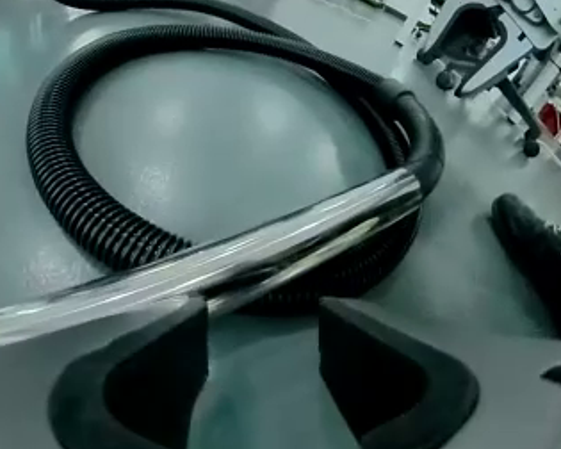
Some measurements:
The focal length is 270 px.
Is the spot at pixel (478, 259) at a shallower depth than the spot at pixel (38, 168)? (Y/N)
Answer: N
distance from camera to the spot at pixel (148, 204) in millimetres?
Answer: 199 millimeters
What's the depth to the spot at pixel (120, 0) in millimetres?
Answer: 369 millimeters
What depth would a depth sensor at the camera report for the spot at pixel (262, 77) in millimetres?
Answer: 376 millimeters
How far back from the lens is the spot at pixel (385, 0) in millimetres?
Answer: 3091 millimeters
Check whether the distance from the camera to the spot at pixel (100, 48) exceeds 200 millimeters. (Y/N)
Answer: Y
